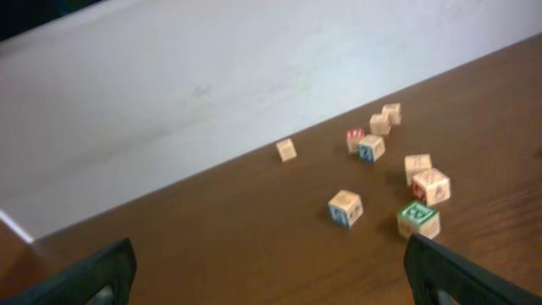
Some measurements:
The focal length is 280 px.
depth to the spot at pixel (173, 158): 62cm.
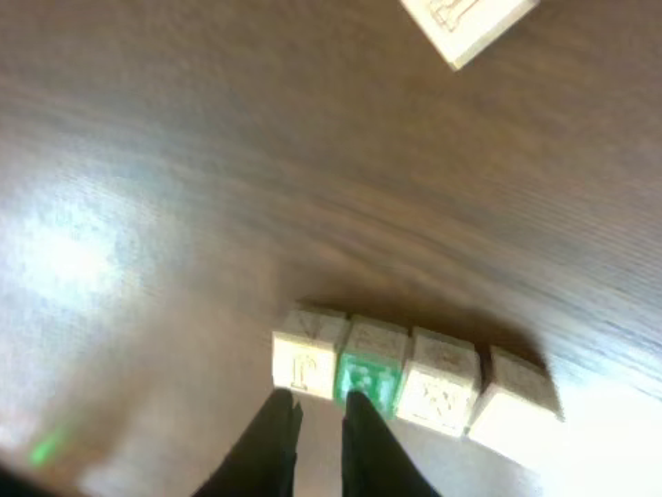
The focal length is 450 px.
depth to the spot at pixel (99, 78): 22cm.
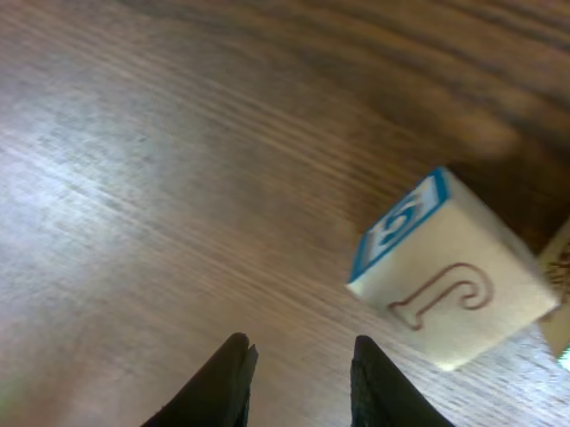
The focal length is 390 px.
depth to the spot at pixel (461, 285): 8cm.
